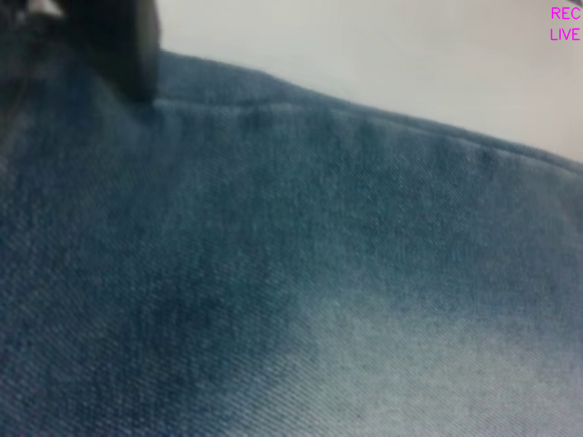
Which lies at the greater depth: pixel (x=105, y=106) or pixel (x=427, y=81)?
I'd go with pixel (x=427, y=81).
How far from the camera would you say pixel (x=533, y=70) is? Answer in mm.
244mm, roughly.
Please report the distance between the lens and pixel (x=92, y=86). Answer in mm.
125mm from the camera.
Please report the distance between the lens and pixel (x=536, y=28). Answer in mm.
That's 253mm.
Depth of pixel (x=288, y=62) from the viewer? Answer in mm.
Maybe 169mm.
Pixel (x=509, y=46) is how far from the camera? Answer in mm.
It's about 238mm away.
